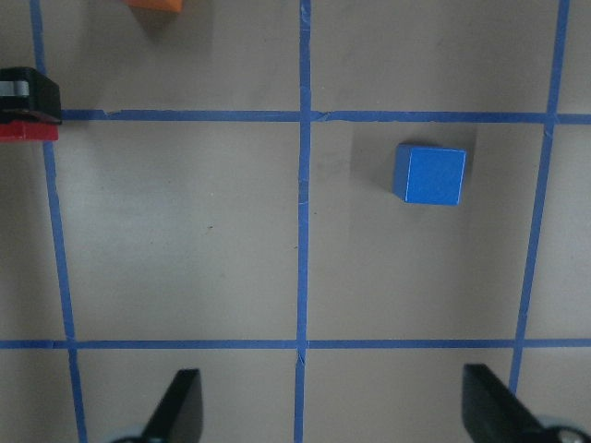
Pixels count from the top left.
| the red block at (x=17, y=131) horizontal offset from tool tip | left by 23.3 cm |
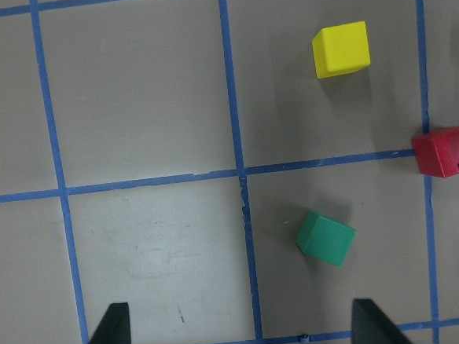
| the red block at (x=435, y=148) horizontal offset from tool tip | right by 25.0 cm |
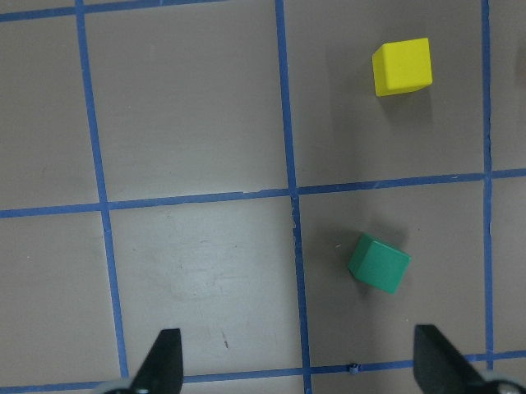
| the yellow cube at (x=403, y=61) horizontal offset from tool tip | right by 13.6 cm |
